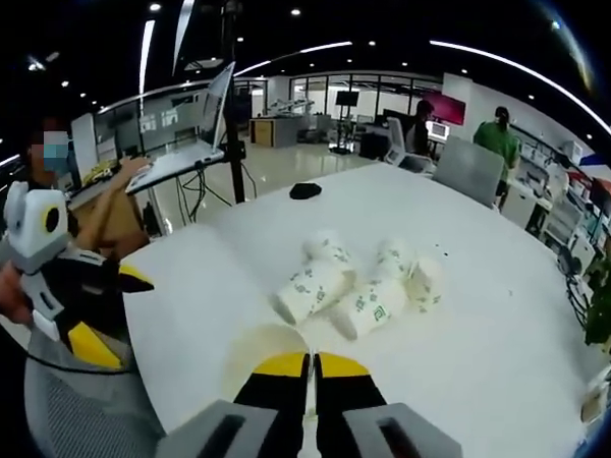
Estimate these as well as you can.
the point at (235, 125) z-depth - 60.2 centimeters
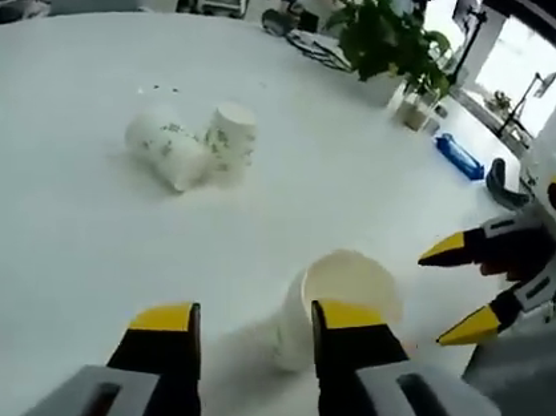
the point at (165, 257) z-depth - 24.7 centimeters
